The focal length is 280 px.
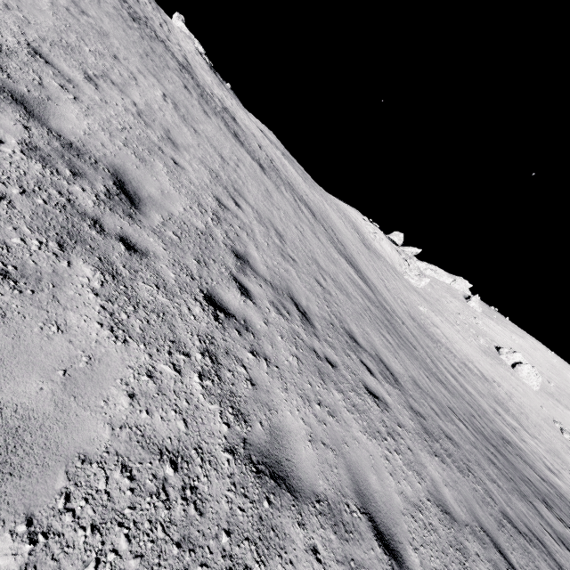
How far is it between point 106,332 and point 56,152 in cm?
293

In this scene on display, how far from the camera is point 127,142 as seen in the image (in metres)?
5.61

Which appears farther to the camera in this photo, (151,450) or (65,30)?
(65,30)

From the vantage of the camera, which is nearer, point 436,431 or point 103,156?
point 103,156

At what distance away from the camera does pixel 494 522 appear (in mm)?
6199

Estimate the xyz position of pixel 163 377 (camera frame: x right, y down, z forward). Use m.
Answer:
(-1.12, 0.85, 2.63)

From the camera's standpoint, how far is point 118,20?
11742mm

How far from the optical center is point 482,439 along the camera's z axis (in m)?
12.2

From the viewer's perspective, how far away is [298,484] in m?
2.93

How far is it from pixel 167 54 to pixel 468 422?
23875mm

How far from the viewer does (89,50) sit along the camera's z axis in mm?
7336

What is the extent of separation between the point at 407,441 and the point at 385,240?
49955mm

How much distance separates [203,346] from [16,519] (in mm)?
1972

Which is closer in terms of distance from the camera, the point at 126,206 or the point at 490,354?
the point at 126,206

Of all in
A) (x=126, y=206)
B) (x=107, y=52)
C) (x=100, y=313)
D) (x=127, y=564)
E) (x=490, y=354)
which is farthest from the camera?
(x=490, y=354)

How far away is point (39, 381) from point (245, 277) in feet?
12.6

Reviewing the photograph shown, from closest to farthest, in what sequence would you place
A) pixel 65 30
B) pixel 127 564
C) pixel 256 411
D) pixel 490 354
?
1. pixel 127 564
2. pixel 256 411
3. pixel 65 30
4. pixel 490 354

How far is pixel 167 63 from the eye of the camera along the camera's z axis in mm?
13875

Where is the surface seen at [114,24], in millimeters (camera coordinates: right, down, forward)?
(-6424, -9812, 10734)

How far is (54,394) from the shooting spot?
1.92 m

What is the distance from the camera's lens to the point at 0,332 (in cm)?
193

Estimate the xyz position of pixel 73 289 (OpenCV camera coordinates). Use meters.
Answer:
(-1.91, 0.04, 2.57)

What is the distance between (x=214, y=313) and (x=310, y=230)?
38.9ft
